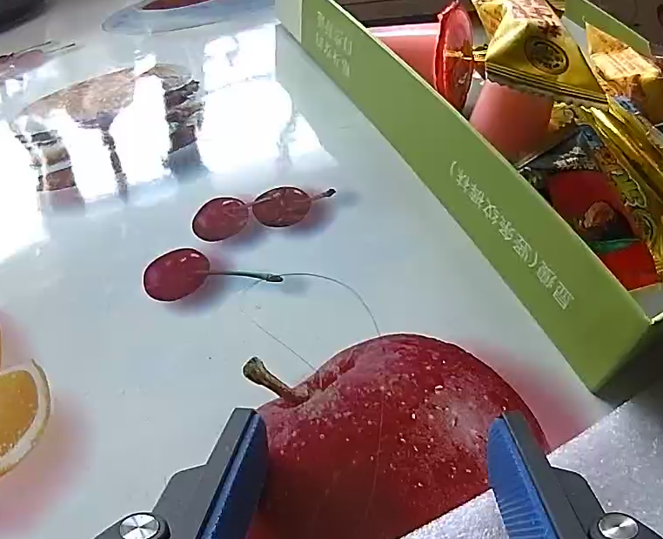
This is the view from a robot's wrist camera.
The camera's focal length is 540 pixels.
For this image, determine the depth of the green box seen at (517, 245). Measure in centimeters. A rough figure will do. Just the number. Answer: 15
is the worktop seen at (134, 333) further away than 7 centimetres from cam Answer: Yes.
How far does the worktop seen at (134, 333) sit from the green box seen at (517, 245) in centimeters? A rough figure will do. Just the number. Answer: 11
